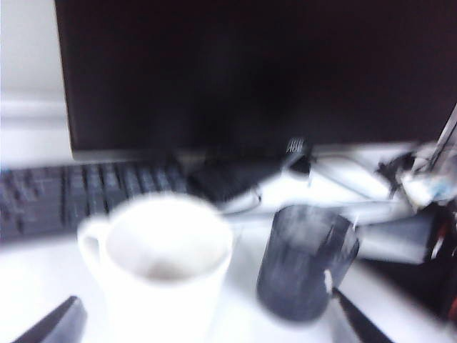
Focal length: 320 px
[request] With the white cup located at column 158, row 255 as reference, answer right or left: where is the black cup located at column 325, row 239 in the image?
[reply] right
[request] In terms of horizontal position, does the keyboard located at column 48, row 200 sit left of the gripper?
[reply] yes
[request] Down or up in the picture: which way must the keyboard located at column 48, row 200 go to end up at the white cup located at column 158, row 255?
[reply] down
